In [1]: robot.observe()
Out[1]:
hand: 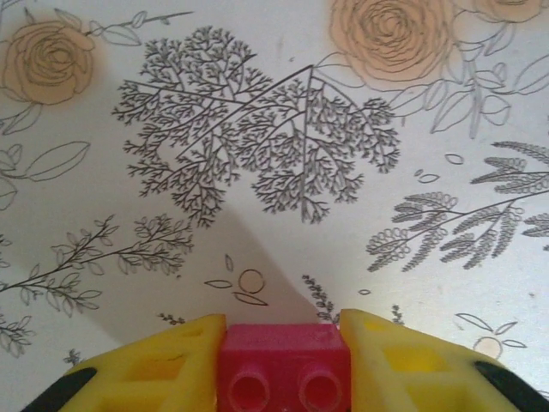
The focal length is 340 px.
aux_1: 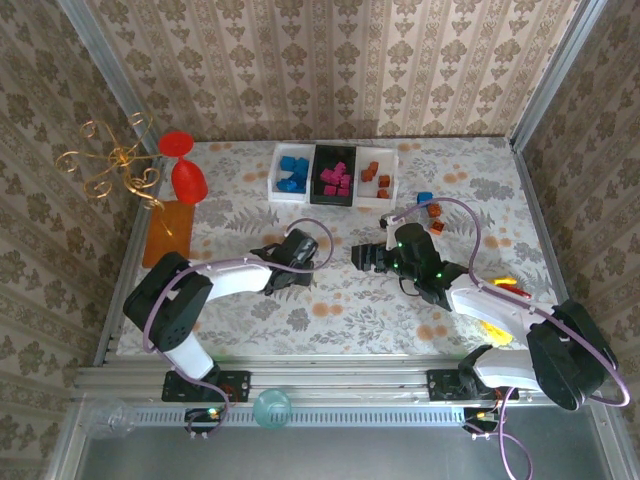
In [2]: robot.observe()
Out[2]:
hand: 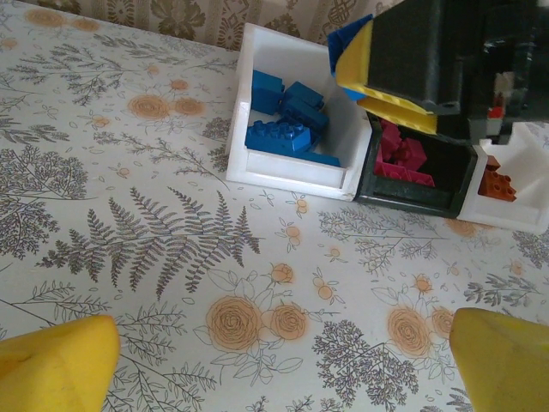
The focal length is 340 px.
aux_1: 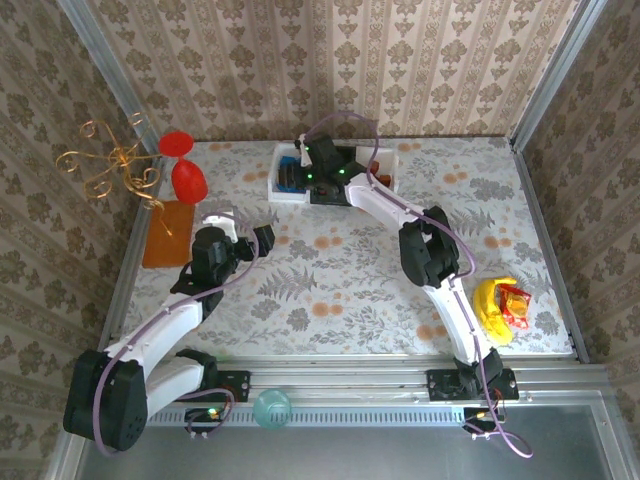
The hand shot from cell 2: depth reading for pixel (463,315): 3 in
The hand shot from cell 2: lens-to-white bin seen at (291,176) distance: 12 in
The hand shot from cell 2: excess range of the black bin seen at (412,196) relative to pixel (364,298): 2 in
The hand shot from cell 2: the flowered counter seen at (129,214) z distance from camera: 10 in
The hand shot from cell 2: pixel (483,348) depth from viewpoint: 3 in
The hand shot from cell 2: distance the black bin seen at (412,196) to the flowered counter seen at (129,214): 10 in
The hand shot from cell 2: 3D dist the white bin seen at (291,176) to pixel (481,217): 8 in
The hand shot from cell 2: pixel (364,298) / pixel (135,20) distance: 17 in
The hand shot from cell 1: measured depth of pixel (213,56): 4 in
